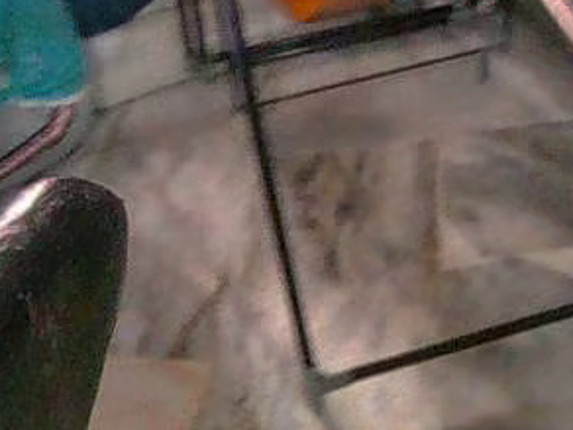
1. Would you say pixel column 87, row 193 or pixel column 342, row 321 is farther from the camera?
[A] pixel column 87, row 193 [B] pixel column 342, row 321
B
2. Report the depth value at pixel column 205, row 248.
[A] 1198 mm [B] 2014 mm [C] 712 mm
A
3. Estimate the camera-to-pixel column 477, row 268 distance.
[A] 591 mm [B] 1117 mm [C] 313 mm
B
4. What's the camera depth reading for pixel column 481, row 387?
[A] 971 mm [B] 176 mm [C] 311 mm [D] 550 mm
A
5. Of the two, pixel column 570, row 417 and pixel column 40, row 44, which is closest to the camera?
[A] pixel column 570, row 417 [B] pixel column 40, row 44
A
